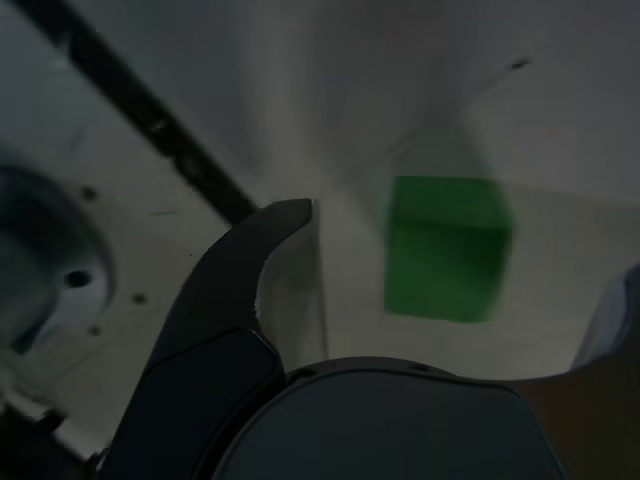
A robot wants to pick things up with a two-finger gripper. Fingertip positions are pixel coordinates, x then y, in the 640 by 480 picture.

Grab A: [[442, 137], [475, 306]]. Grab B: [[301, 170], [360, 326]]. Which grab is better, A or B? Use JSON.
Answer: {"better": "A", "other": "misses"}

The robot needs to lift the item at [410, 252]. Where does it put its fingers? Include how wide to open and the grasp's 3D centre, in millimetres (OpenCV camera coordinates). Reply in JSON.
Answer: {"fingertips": [[362, 226], [517, 241]], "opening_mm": 61, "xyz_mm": [49, -3, 159]}

